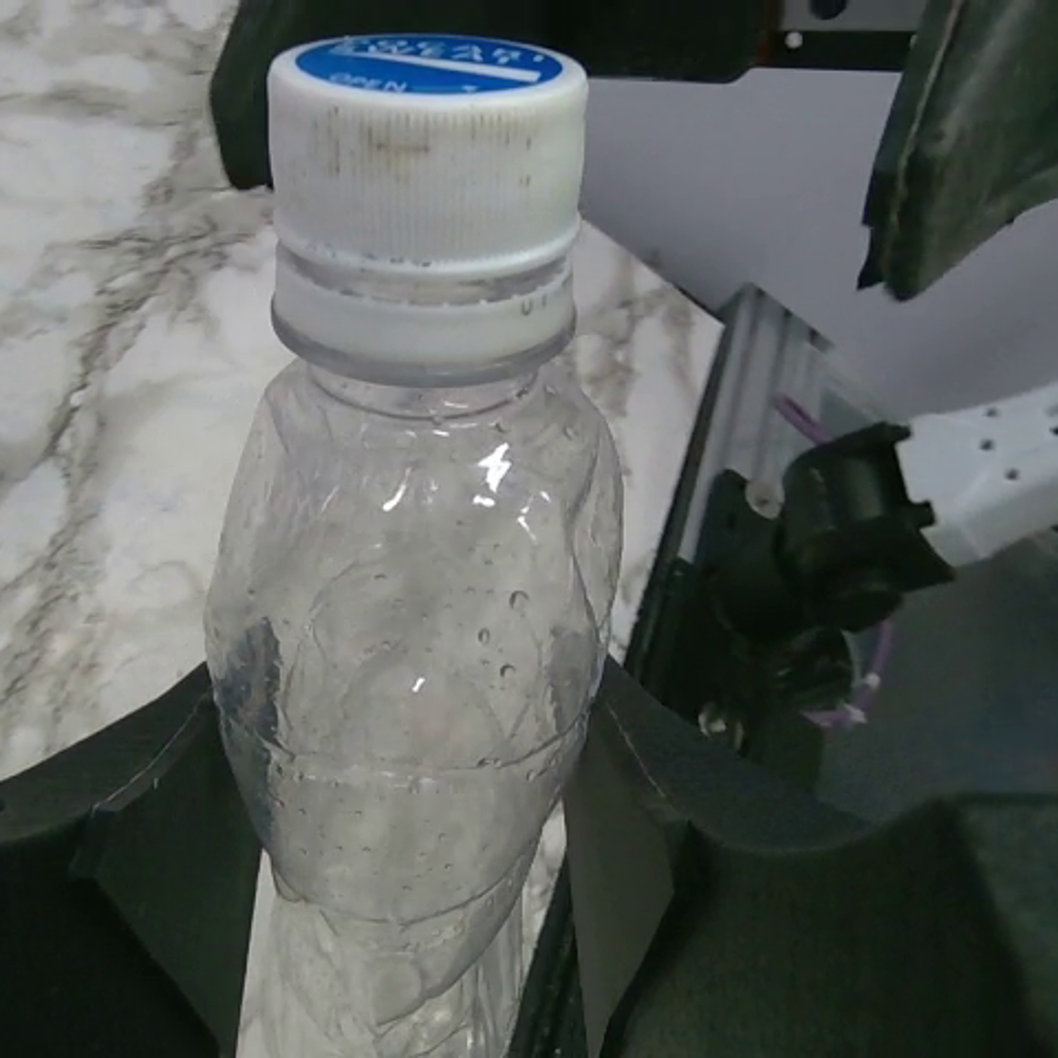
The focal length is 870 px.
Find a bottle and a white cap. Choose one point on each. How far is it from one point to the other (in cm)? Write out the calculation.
Bottle: at (413, 589), depth: about 8.9 cm
White cap: at (422, 148), depth: about 7.0 cm
Difference across the image: about 3.7 cm
Depth difference = 8.9 - 7.0 = 1.9 cm
Straight-line distance = sqrt(difference across the image^2 + depth difference^2) = sqrt(3.7^2 + 1.9^2) = 4.2 cm
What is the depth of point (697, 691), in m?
0.49
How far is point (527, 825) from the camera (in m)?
0.11
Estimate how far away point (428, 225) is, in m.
0.07
